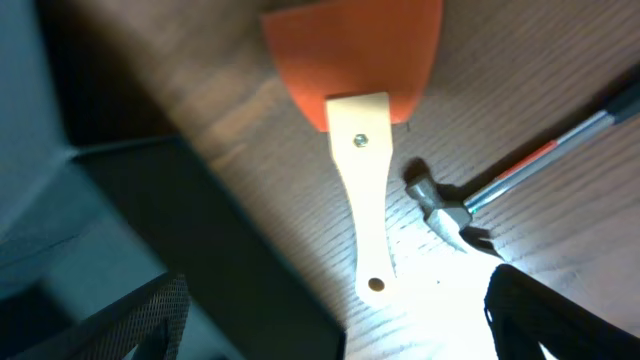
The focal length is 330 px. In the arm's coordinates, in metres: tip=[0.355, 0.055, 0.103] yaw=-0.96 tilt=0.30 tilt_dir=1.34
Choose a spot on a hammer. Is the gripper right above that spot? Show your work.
Hammer: pixel (450, 214)
Spot straight below the gripper: (351, 205)
Offset right in the image: about 0.056 m
Offset up in the image: about -0.007 m
Image right, in the arm's axes = (cos(yaw), sin(yaw)) = (cos(-0.96), sin(-0.96)) = (0.574, -0.819)
Image up, in the arm's axes = (-sin(yaw), cos(yaw)) = (0.819, 0.574)
Move = offset right * image right + offset up * image up = 0.056 * (0.574, -0.819) + (-0.007) * (0.819, 0.574) = (0.026, -0.050) m
New position = tip + move = (0.355, 0.055) + (0.026, -0.050) = (0.381, 0.005) m
Distance to move = sqrt(0.026^2 + (-0.050)^2) = 0.056 m
Lined up (within 0.02 m)? 0.056 >= 0.02, so no
